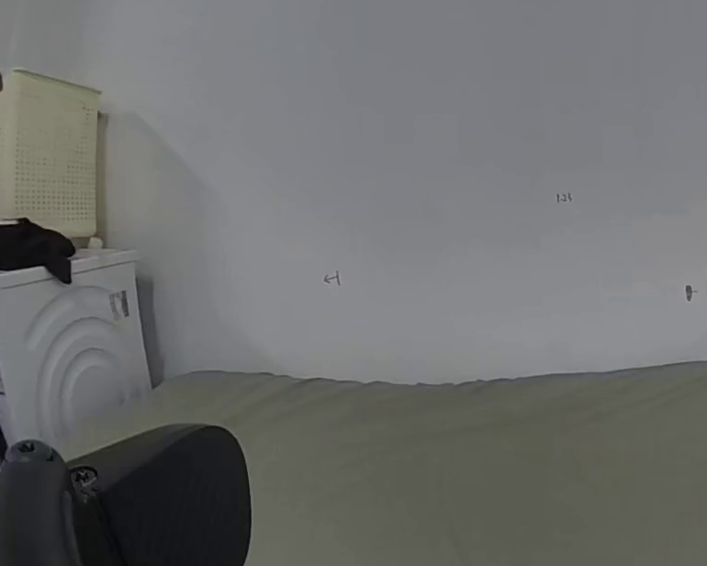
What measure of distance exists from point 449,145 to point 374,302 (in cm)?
47.0

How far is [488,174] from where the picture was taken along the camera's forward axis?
1.30 meters

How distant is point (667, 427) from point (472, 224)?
27.91 inches

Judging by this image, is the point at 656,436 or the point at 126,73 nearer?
the point at 656,436

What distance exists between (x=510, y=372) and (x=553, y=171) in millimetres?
556

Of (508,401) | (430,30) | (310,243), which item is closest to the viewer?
(508,401)

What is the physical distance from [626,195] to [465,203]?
428 millimetres

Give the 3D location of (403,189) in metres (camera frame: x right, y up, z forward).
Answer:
(0.130, 0.246, 1.374)

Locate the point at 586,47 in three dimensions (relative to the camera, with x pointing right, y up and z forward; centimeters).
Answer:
(58.8, 61.8, 116.7)

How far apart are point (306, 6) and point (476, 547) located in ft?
4.53

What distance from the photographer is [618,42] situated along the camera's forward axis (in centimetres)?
113.8

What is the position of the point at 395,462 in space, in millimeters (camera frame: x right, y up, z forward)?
(58, -325, 932)

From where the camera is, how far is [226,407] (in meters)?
1.24

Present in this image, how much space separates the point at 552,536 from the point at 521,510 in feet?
0.26

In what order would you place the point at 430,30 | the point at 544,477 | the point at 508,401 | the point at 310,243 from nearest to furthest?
the point at 544,477
the point at 508,401
the point at 430,30
the point at 310,243

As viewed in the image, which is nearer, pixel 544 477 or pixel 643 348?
pixel 544 477

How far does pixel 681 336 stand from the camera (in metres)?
1.22

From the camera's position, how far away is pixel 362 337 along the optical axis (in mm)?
1472

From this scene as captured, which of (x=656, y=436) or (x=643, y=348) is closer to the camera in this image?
(x=656, y=436)

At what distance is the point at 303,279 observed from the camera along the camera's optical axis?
58.99 inches

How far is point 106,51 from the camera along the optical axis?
161.8cm

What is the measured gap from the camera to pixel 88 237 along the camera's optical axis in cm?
158.2

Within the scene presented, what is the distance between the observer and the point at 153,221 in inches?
64.22
